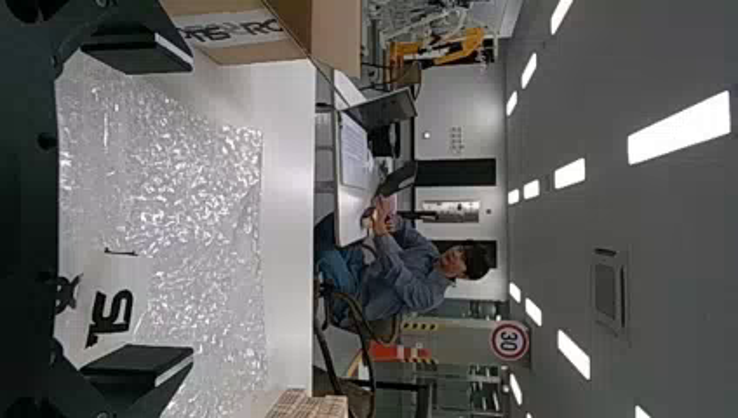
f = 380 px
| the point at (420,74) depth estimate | 4.78 m |
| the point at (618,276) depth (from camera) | 3.65 m |
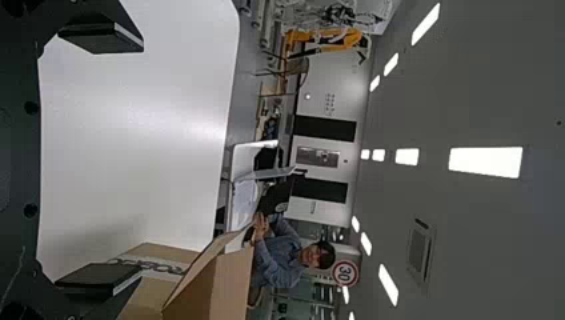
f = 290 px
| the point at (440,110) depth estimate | 4.15 m |
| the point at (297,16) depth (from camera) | 5.07 m |
